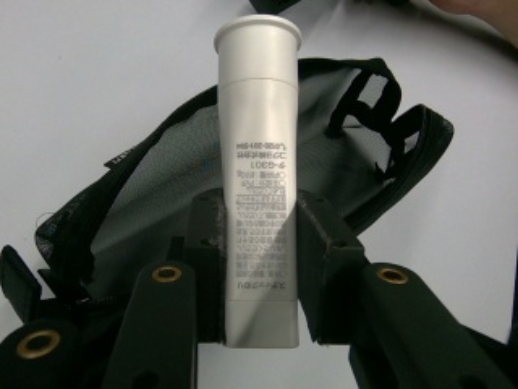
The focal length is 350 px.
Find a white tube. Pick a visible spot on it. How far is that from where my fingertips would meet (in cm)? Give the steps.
Where the fingertips would meet: pixel (256, 218), depth ≈ 11.4 cm
White tube: pixel (258, 174), depth ≈ 9.7 cm
Forward = object depth − fingertip depth = 9.7 − 11.4 = -1.7 cm
Right of the fingertips ≈ -0.1 cm
Down from the fingertips ≈ -1.3 cm
Distance = √(forward² + right² + down²) = √((-1.7)² + (-0.1)² + (-1.3)²) = 2.1 cm
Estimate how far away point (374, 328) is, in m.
0.063
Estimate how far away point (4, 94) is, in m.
0.228
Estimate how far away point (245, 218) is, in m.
0.096
